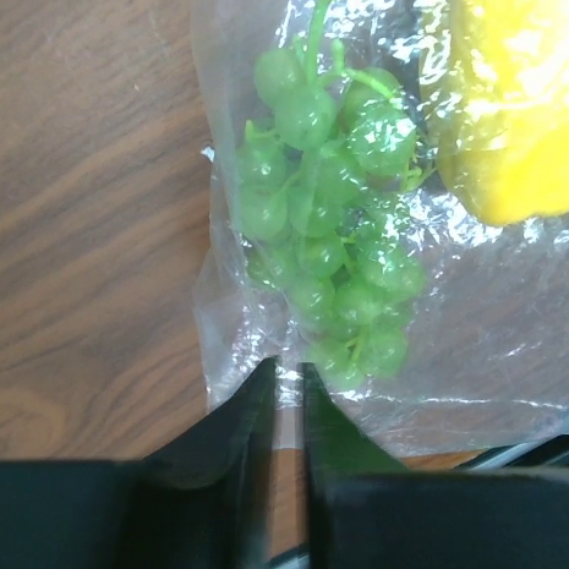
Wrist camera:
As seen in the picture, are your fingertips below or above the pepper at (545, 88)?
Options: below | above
below
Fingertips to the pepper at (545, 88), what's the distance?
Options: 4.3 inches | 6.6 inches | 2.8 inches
4.3 inches
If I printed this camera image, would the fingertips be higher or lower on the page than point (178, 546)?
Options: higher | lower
higher
